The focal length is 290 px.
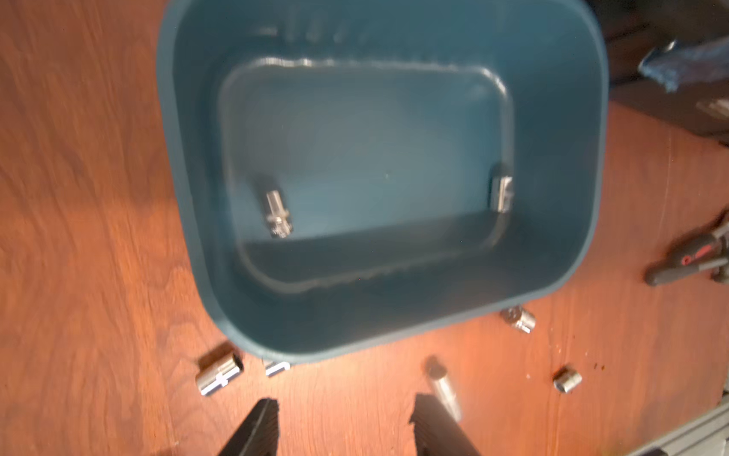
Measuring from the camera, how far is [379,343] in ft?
0.49

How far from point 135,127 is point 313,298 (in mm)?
137

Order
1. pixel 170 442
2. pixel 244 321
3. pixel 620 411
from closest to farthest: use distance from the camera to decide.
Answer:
pixel 244 321, pixel 170 442, pixel 620 411

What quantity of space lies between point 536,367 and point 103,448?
370 millimetres

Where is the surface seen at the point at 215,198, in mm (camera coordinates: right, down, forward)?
(-86, -16, 162)

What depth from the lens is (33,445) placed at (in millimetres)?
152

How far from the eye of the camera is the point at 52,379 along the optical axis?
0.499 feet

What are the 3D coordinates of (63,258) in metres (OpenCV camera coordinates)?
(-0.165, 0.015, 0.148)

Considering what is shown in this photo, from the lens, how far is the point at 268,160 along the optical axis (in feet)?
0.59

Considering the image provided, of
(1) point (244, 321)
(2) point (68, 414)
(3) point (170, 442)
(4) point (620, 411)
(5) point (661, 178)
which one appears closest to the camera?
(1) point (244, 321)

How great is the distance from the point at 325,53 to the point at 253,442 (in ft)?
0.61

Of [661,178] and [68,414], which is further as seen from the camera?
[661,178]

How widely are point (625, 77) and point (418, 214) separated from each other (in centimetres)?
17.3

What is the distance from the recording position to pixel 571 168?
0.21 metres

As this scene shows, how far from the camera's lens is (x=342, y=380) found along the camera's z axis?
22.3 cm

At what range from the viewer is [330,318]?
166mm

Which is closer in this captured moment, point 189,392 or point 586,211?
point 189,392

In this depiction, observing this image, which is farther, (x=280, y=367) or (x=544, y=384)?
(x=544, y=384)

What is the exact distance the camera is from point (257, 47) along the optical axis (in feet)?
0.52

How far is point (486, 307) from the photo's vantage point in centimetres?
17.5

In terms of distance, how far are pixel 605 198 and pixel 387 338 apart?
295 millimetres

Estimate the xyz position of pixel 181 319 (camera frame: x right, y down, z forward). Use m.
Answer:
(-0.116, 0.054, 0.174)

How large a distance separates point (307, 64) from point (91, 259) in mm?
164
